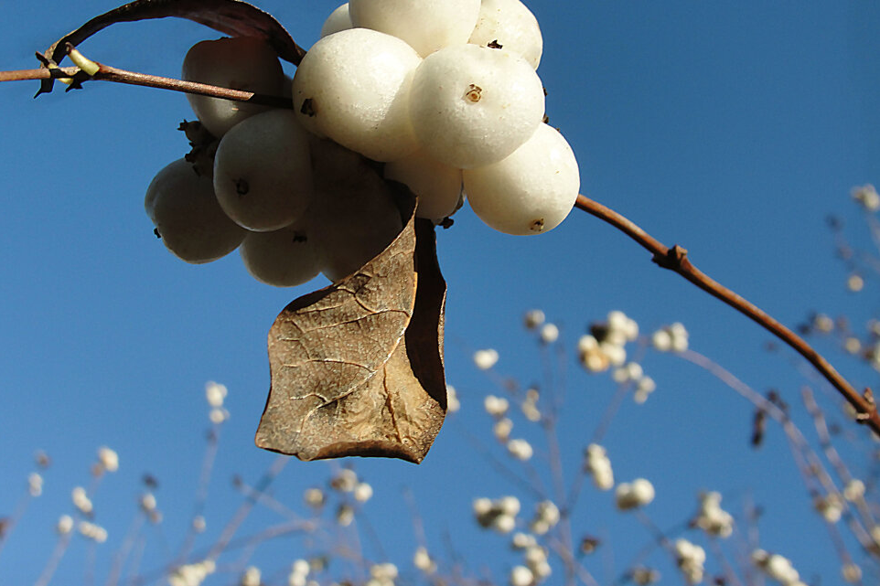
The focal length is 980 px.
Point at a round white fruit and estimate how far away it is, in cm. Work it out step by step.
Position in the image: (348, 210)
Opposite edges: (338, 144), (358, 269)
Size in the image = sqrt((358 - 338)^2 + (269 - 144)^2) = 127 px
Physical size ≈ 1.1 cm
Depth = focal length * physical size / size in the image = 980 * 1.1 / 127 = 8.5 cm
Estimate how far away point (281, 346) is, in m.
0.08
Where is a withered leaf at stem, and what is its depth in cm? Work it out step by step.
Position in the image: (187, 9)
Opposite edges: (46, 50), (276, 21)
Size in the image = sqrt((276 - 46)^2 + (50 - 21)^2) = 232 px
Physical size ≈ 2.0 cm
Depth = focal length * physical size / size in the image = 980 * 2.0 / 232 = 8.4 cm
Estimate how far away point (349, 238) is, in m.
0.09
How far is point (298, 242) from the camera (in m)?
0.09
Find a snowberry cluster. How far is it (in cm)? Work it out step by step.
Position in the image: (370, 124)
Opposite edges: (153, 221), (540, 48)
Size in the image = sqrt((540 - 153)^2 + (221 - 48)^2) = 424 px
Physical size ≈ 3.7 cm
Depth = focal length * physical size / size in the image = 980 * 3.7 / 424 = 8.6 cm
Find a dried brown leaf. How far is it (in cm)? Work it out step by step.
Position in the image: (361, 360)
Opposite edges: (305, 458), (434, 229)
Size in the image = sqrt((434 - 305)^2 + (458 - 229)^2) = 263 px
Physical size ≈ 2.2 cm
Depth = focal length * physical size / size in the image = 980 * 2.2 / 263 = 8.2 cm
